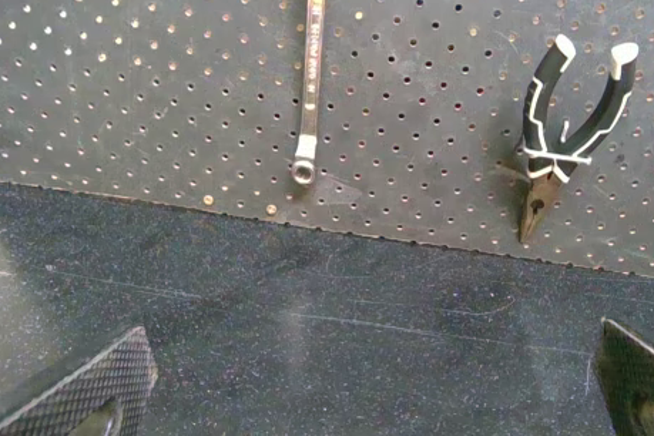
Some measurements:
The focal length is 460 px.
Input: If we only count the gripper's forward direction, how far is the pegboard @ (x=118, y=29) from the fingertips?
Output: Looks like 0.255 meters.
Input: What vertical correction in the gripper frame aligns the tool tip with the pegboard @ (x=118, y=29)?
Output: It's 0.025 meters up in the gripper's frame.
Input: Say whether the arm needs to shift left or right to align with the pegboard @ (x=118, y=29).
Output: For the pegboard @ (x=118, y=29), it's left.
